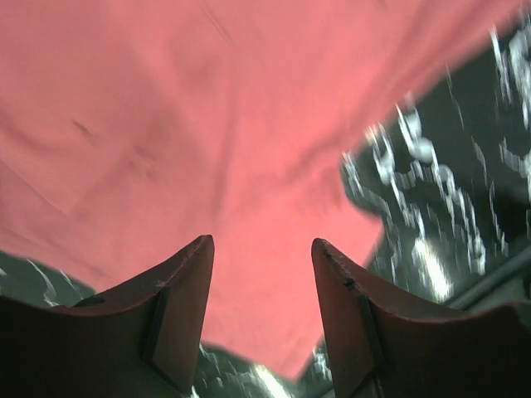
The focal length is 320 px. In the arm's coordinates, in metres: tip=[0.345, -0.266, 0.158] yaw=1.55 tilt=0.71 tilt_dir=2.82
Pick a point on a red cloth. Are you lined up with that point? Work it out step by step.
Red cloth: at (164, 122)
Spot straight below the gripper: (222, 193)
Offset right in the image ≈ -0.047 m
Offset up in the image ≈ 0.060 m
Image right, in the arm's axes = (cos(yaw), sin(yaw)) = (cos(1.55), sin(1.55)) = (0.021, 1.000)
Image up, in the arm's axes = (-sin(yaw), cos(yaw)) = (-1.000, 0.021)
Move = offset right · image right + offset up · image up = -0.047 · (0.021, 1.000) + 0.060 · (-1.000, 0.021) = (-0.061, -0.046) m
Target = tip + move = (0.345, -0.266) + (-0.061, -0.046) = (0.284, -0.312) m
Distance to move = √((-0.061)² + (-0.046)²) = 0.076 m
Lined up (within 0.02 m)? 0.076 ≥ 0.02, so no
